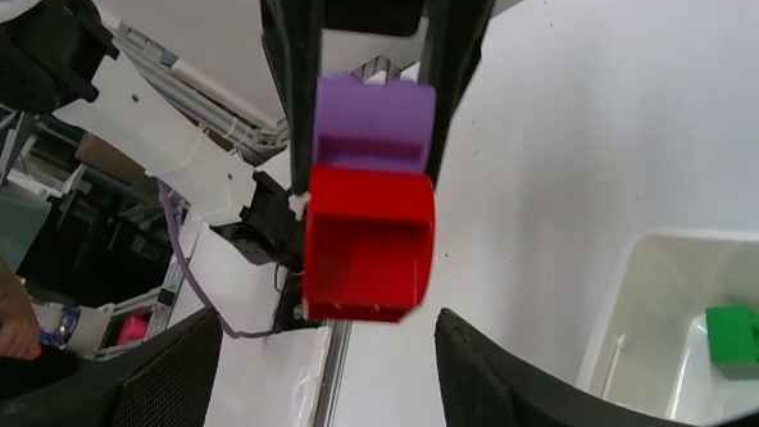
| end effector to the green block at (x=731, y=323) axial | 61 millimeters. |
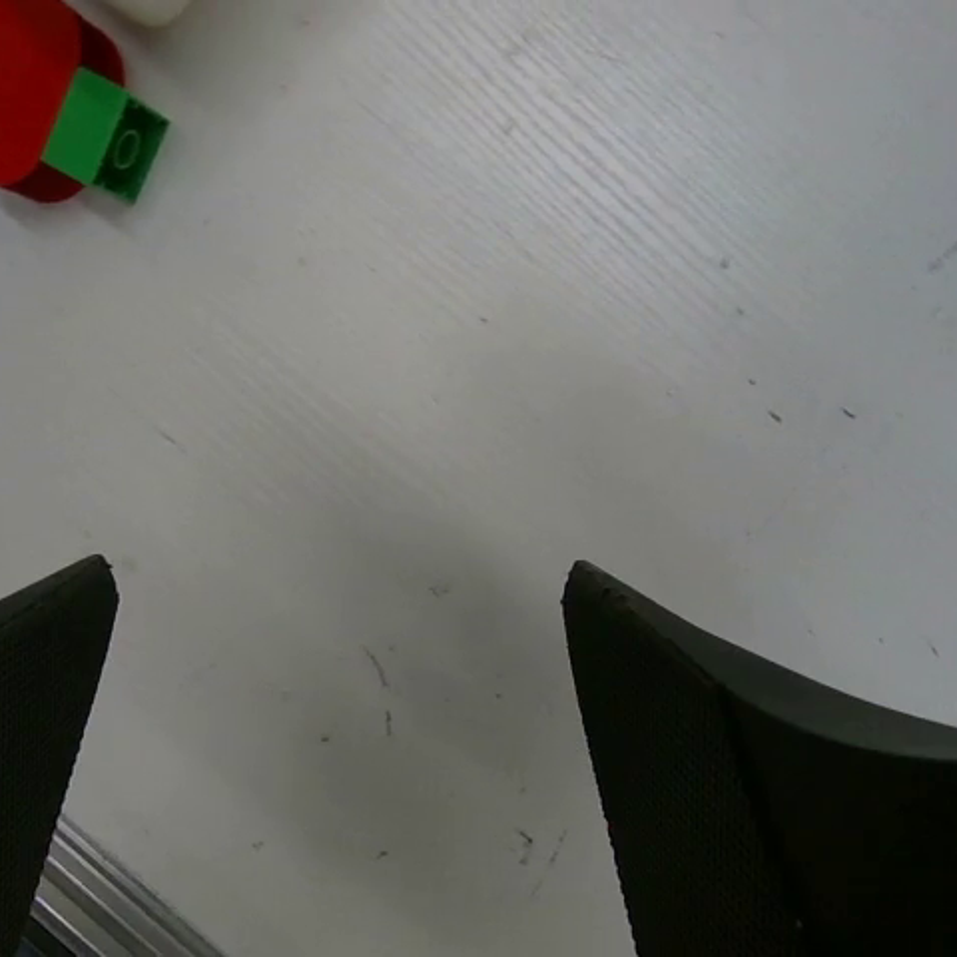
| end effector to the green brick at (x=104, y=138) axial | 160 millimeters. |
